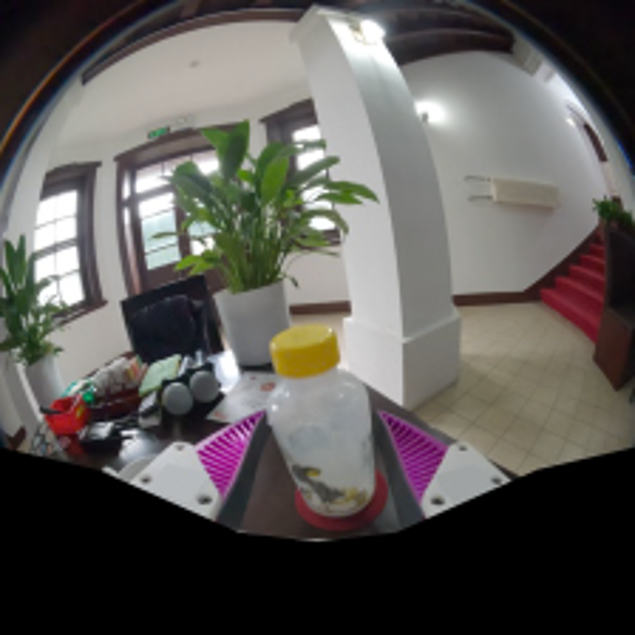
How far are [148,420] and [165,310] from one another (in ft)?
1.99

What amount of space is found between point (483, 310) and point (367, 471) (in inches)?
112.07

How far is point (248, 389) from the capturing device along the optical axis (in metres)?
0.41

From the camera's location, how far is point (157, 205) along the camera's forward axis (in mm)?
2818

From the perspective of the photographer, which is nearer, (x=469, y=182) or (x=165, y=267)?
(x=469, y=182)

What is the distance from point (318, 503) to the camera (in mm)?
153

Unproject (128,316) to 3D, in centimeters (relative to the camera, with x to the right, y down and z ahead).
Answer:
(-83.5, -0.3, 85.3)

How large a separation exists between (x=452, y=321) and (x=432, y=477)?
133.1cm

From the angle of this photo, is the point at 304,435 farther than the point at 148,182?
No

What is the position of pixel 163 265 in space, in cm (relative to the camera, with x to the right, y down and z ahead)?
(-228.7, -76.0, 307.1)

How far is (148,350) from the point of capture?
0.81 m

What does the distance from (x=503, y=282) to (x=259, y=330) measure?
297.6 cm

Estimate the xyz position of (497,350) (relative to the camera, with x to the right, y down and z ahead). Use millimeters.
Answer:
(1379, 257, 1529)

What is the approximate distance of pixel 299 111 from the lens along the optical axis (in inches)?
97.58

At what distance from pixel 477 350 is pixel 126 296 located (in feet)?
13.23

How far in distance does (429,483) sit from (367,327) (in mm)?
1265

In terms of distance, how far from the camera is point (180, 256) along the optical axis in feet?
10.35

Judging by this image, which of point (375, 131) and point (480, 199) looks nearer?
point (375, 131)

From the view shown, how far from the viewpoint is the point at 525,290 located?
2.18 m

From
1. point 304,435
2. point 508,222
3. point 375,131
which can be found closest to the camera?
point 304,435

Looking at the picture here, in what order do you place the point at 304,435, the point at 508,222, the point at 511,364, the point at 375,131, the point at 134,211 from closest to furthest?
the point at 304,435 < the point at 375,131 < the point at 511,364 < the point at 508,222 < the point at 134,211

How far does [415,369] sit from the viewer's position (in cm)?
117.5

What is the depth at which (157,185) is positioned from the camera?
271.7cm
